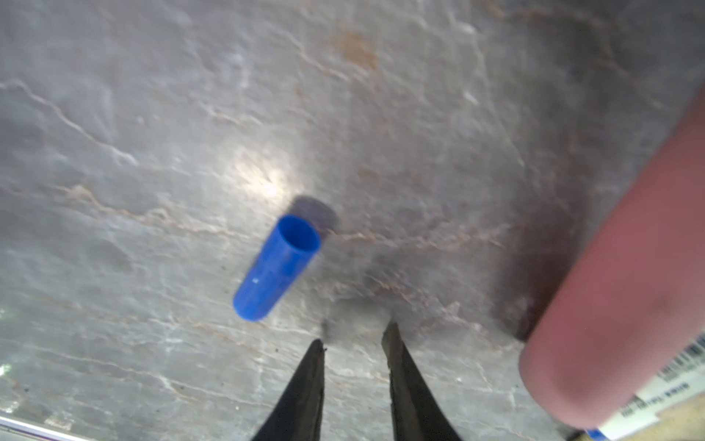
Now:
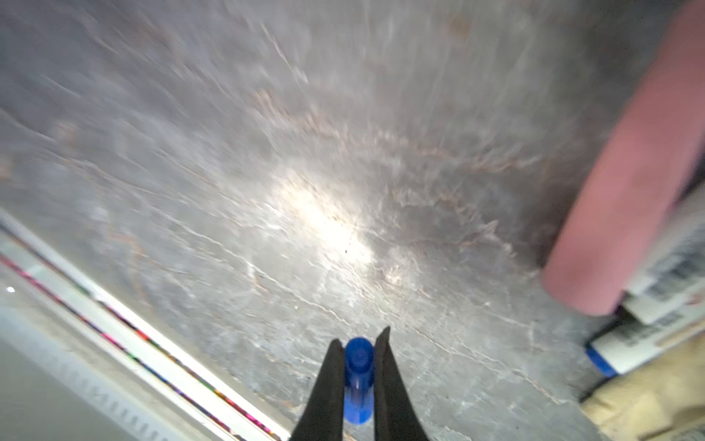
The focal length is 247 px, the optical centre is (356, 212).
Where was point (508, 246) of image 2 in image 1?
[476, 325]
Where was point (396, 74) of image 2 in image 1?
[273, 137]
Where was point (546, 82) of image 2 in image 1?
[510, 123]
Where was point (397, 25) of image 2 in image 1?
[251, 57]
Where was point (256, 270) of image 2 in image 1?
[172, 383]
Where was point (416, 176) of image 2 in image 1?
[342, 266]
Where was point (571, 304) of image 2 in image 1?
[560, 415]
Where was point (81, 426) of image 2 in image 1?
out of view
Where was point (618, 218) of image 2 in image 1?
[627, 340]
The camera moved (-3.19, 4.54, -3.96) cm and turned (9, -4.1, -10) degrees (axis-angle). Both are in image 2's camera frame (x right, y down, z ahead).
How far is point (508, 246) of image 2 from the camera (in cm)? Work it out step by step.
In image 1: (476, 325)
Lens distortion: small
With the camera's turn undone = (476, 325) rotated by (-9, 4.1, 10) degrees = (484, 406)
Disparity in y = 406 - 246 = 160 px
Pixels from centre = 406 - 212 = 194 px
Depth = (focal length * move down - pixels from centre * move ahead) / disparity = (247 * 4.54 - 194 * (-3.96)) / 160 = (1121.38 - (-768.24)) / 160 = 1889.62 / 160 = 11.8 cm
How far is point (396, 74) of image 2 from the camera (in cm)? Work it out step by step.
In image 1: (273, 137)
Lens distortion: small, but non-square pixels can throw off triangulation
Estimated depth ~ 10.9 cm
